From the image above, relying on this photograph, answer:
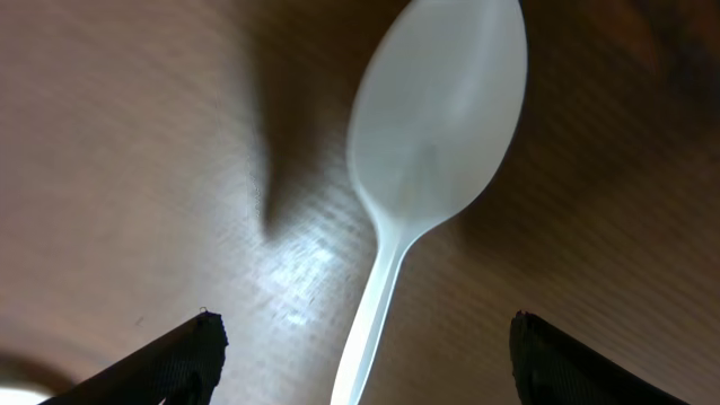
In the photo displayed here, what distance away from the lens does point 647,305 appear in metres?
0.119

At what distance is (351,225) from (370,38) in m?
0.053

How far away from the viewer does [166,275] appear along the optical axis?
0.417 ft

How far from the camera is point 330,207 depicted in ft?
0.365

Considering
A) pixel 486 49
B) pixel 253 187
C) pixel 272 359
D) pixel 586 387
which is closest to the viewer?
pixel 586 387

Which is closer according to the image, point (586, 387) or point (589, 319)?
point (586, 387)

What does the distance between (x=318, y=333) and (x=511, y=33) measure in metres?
0.112

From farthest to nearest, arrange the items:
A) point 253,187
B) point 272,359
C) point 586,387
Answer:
point 272,359
point 253,187
point 586,387

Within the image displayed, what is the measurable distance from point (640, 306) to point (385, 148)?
10.1cm

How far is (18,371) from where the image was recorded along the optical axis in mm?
155

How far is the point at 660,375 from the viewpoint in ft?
0.434

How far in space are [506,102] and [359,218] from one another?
0.171ft

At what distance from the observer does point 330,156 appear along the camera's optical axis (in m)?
0.104

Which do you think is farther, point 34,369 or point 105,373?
point 34,369

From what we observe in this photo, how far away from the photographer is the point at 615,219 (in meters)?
0.107

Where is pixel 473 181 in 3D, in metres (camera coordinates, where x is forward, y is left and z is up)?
(0.104, -0.032, 0.006)

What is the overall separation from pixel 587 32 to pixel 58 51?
0.442ft

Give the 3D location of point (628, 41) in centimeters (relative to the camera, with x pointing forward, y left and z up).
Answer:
(8.7, -6.4, 3.9)

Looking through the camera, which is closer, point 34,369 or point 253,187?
point 253,187

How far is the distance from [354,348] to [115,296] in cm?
8.9

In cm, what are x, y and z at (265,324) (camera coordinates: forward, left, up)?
(13.4, 3.4, -4.5)

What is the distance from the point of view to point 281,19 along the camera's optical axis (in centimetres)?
9.0

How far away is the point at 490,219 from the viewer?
0.359 ft
